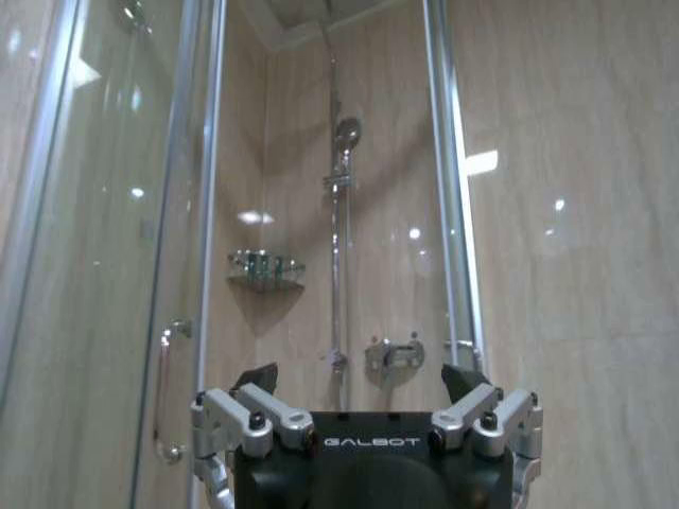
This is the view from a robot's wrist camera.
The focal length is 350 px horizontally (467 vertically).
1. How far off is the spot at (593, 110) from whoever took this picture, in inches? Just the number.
45.6
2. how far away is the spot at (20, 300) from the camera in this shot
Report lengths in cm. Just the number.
69.1
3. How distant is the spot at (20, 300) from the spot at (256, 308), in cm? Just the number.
80.3
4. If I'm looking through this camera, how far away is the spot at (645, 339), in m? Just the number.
0.991
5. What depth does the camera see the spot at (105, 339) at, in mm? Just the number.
835
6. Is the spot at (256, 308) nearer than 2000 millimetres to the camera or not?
Yep
